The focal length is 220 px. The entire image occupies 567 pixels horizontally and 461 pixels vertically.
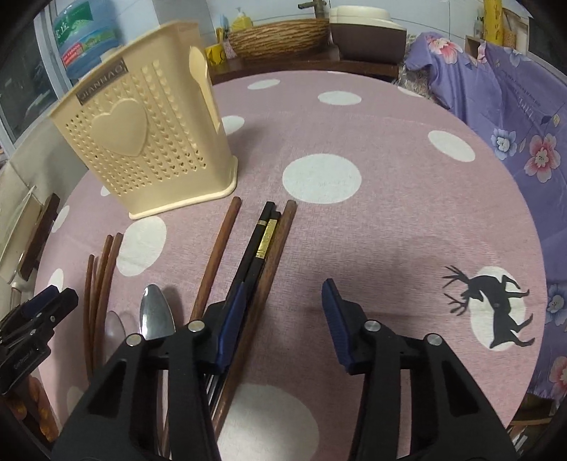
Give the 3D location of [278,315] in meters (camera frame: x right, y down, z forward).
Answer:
(-0.003, 0.052, 0.126)

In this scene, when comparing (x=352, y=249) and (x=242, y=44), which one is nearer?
(x=352, y=249)

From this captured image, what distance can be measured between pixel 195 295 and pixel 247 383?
0.231 feet

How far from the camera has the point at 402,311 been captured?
0.371 feet

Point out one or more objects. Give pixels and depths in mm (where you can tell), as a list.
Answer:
- gold band [264, 241]
- cream perforated utensil holder [149, 142]: 135 mm

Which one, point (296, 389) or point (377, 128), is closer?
point (296, 389)

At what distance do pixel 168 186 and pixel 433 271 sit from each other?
0.225 m

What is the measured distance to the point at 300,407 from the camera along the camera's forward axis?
0.090 m

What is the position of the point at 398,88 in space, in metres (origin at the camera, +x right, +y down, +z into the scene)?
(0.223, -0.274, 0.314)

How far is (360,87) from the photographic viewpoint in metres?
0.320

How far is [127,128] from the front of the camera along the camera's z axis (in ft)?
0.387

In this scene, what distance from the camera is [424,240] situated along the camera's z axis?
0.137 m

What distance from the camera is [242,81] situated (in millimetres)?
433

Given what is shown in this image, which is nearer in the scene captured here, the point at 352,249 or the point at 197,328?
the point at 197,328

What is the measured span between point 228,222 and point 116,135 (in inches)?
4.69

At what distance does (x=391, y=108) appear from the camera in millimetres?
261

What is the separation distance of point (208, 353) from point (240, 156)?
20.7 centimetres

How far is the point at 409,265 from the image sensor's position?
0.129m
